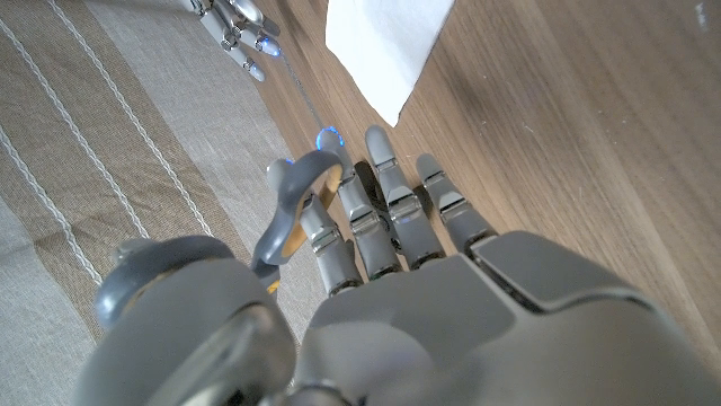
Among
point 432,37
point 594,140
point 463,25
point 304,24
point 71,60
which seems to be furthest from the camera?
point 71,60

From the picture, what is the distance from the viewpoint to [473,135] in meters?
0.226

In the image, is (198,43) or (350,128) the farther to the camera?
(198,43)

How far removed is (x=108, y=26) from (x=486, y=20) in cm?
88.3

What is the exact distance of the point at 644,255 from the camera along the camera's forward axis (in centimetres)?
16.4

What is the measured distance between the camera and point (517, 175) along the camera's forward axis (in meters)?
0.209

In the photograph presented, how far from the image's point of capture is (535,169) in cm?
19.6

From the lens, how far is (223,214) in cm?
62.9

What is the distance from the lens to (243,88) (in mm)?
713

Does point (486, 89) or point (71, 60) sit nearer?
point (486, 89)

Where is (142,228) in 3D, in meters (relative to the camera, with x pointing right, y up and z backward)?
(-0.478, -0.040, -0.564)

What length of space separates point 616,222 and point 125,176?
818 millimetres

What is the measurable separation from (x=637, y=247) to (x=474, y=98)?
14.5cm

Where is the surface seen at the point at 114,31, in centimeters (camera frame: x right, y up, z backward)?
(-60.0, 40.8, -62.6)

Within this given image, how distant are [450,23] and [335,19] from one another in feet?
0.528

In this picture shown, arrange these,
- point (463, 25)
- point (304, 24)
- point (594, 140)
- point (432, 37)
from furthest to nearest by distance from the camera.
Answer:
point (304, 24)
point (432, 37)
point (463, 25)
point (594, 140)

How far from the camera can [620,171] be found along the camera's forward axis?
0.156 m

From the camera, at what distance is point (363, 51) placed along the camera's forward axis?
0.956ft

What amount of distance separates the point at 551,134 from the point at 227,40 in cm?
37.6

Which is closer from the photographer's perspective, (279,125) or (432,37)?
(432,37)

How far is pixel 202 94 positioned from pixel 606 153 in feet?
2.641

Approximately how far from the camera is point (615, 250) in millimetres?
176

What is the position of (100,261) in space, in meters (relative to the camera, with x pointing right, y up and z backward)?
(-0.534, -0.100, -0.528)
